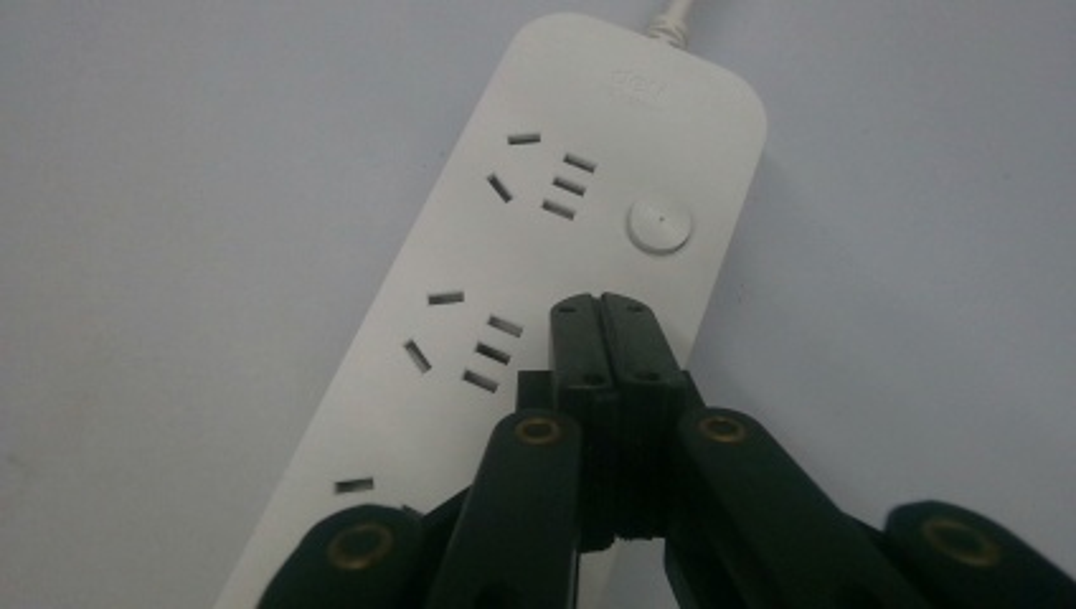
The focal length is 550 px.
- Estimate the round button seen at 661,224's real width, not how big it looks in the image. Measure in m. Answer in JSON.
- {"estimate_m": 0.015}
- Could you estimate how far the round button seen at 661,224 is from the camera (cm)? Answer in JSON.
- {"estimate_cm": 12.3}
